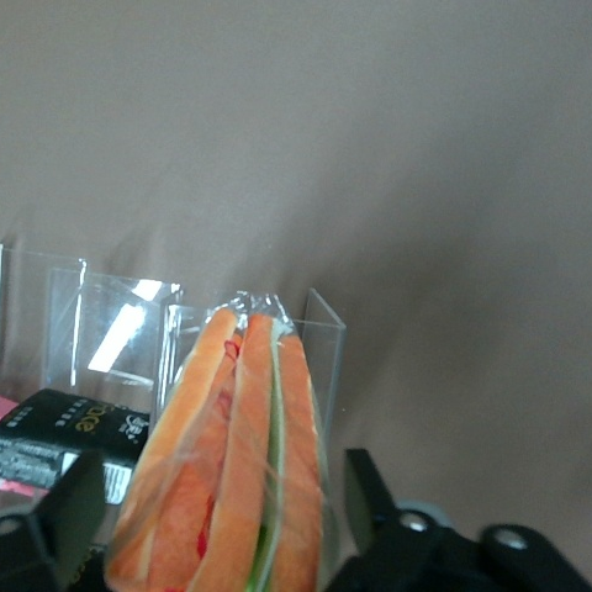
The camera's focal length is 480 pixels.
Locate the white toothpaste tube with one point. not in the image
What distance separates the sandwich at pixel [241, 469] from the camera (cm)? 13
